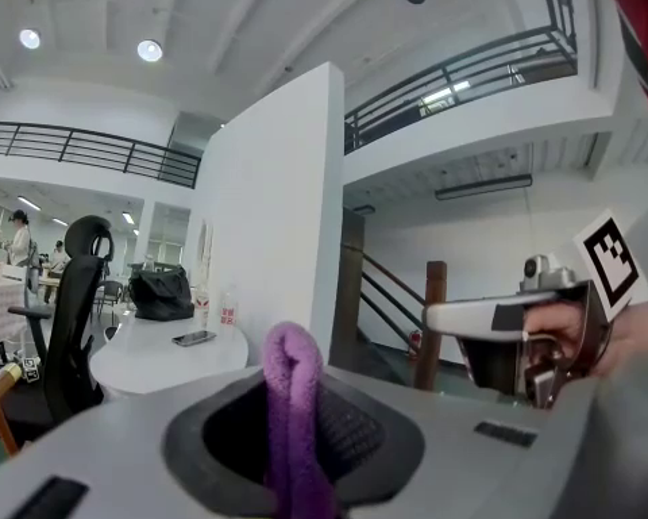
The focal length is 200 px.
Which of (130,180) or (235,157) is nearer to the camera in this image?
(235,157)

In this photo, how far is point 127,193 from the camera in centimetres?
261.0

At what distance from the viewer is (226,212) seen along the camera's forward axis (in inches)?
57.78

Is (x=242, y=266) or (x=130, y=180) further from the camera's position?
(x=130, y=180)

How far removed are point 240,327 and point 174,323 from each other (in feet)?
1.11

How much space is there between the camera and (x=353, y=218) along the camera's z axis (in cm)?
75.1

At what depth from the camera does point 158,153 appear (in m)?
3.08

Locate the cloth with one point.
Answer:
(294, 429)

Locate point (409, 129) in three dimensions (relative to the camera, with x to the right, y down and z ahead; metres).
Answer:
(0.960, -1.391, 1.979)

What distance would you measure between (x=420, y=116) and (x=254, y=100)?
14.126 ft

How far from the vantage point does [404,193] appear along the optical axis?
3159 mm

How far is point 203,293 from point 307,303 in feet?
1.51

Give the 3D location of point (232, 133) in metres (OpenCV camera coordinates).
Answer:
(-0.941, -1.404, 1.885)

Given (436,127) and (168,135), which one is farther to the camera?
(168,135)

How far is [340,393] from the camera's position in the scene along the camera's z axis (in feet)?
0.24

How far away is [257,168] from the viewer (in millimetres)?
1139

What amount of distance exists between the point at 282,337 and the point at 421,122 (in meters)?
2.54

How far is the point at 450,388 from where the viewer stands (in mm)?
1810
